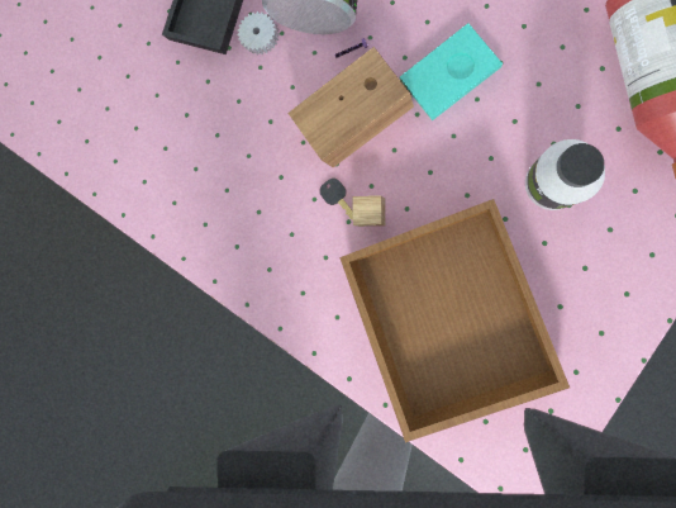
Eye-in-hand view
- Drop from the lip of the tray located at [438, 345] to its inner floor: 3.7 cm
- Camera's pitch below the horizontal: 76°
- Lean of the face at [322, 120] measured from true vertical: 90°
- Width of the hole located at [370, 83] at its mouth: 1.2 cm
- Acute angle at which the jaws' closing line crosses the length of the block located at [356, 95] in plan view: 36°
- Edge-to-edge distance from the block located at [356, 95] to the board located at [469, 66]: 0.5 cm
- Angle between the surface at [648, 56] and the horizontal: 44°
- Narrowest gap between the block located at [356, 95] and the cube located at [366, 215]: 4.0 cm
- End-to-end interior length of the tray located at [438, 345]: 14.9 cm
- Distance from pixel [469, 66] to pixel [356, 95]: 11.3 cm
